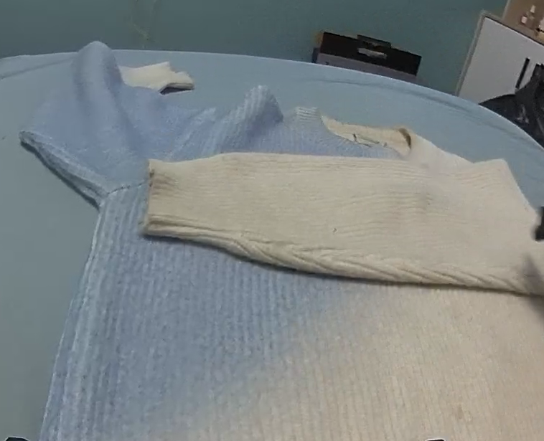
Range to the spot at pixel x=175, y=44?
Answer: The camera sees the spot at pixel x=175, y=44 at a depth of 1.72m.
0.36m: is the spot at pixel x=161, y=115 farther than that from the camera? Write 1 for yes and 0 for no.
Answer: 1
Camera-to-spot at pixel x=443, y=400 range?
Answer: Measured from the camera, the spot at pixel x=443, y=400 is 0.29m away.
Looking at this photo, is the spot at pixel x=182, y=31 or the spot at pixel x=174, y=340 farther from where the picture was taken?
Answer: Between the spot at pixel x=182, y=31 and the spot at pixel x=174, y=340, the one lying at greater depth is the spot at pixel x=182, y=31.
Judging from the image, how far is the spot at pixel x=175, y=44 from the spot at pixel x=161, y=115?
Answer: Measured point to point, the spot at pixel x=175, y=44 and the spot at pixel x=161, y=115 are 1.35m apart.
Judging from the image, how far is the spot at pixel x=174, y=340 from the spot at pixel x=527, y=40?
Answer: A string stretched from the spot at pixel x=174, y=340 to the spot at pixel x=527, y=40 would measure 1.96m.
